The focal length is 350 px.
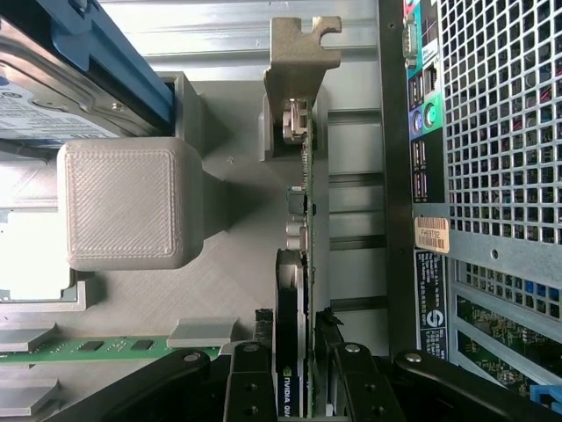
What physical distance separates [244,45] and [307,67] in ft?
0.46

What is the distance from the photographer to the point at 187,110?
179mm

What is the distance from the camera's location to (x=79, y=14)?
0.285 feet

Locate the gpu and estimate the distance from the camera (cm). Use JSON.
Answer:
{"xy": [291, 280], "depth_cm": 14.1}

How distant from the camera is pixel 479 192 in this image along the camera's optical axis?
141mm

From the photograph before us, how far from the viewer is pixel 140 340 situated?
20.5cm

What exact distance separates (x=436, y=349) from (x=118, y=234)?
20.2 centimetres

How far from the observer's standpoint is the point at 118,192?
7.3cm

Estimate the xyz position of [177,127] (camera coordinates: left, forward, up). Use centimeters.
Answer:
(5.1, 17.3, 4.4)

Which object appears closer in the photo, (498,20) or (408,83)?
(498,20)

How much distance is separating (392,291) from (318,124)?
0.11 meters

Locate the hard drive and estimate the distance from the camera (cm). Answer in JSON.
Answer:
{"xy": [43, 114], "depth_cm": 13.2}

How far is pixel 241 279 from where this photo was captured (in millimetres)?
215

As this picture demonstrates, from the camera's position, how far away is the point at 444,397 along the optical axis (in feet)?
0.28

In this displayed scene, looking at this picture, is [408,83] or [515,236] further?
[408,83]

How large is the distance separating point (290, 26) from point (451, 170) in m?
0.11

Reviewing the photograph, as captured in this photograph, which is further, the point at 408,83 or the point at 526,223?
the point at 408,83

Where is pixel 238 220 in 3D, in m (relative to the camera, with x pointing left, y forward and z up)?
(0.026, 0.214, -0.003)

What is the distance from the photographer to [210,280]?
21.4 cm
